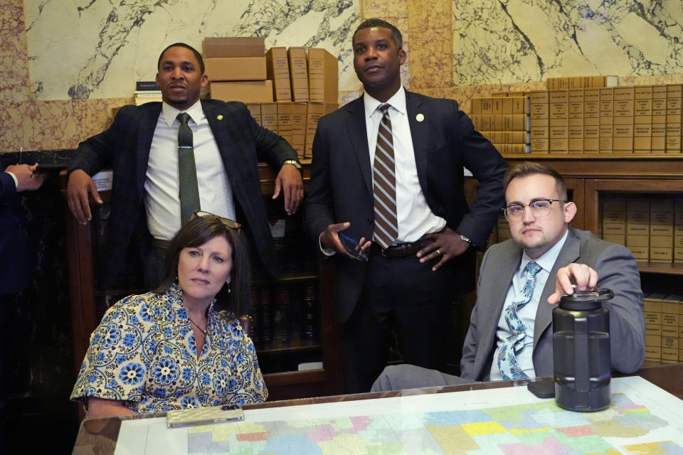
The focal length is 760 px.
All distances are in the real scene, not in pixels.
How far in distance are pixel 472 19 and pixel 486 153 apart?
1517 millimetres

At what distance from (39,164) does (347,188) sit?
1.41m

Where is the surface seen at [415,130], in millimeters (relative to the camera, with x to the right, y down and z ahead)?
(301, -393, 3092)

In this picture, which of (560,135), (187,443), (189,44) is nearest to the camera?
(187,443)

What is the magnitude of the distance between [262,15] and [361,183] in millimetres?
1766

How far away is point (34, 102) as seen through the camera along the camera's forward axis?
165 inches

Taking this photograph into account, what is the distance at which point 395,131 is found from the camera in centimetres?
311

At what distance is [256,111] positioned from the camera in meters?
3.80

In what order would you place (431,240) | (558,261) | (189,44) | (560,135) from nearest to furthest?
(558,261), (431,240), (560,135), (189,44)

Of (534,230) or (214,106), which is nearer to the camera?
(534,230)

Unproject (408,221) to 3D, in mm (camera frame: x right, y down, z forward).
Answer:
(268, -24, 3049)

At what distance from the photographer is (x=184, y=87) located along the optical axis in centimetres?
328

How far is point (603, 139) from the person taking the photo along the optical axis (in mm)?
3512

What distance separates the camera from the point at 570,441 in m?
1.51

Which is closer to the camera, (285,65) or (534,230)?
(534,230)

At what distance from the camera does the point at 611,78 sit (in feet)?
12.3

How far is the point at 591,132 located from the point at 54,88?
2844mm

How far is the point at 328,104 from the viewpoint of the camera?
13.1 feet

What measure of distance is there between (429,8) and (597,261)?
2669mm

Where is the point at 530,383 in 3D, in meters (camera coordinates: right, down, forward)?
(0.46, 0.38, 1.84)

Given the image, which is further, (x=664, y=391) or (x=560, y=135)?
(x=560, y=135)

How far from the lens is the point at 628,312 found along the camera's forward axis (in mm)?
1996

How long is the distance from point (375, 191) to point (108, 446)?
5.68 feet
